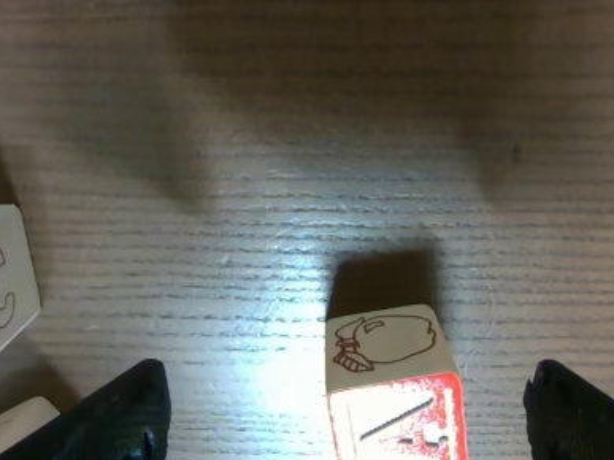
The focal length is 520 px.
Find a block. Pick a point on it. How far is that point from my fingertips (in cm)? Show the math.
Where the fingertips would meet: pixel (339, 392), depth: about 9.5 cm
Block: pixel (392, 419), depth: about 10.8 cm
Ahead = object depth - fingertip depth = 10.8 - 9.5 = 1.3 cm
Right of the fingertips: about 1.1 cm
Down from the fingertips: about 1.0 cm
Straight-line distance = sqrt(ahead^2 + right^2 + down^2) = sqrt(1.3^2 + 1.1^2 + 1.0^2) = 2.0 cm
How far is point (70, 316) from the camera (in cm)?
13.2
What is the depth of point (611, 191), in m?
0.128
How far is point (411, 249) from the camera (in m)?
0.130
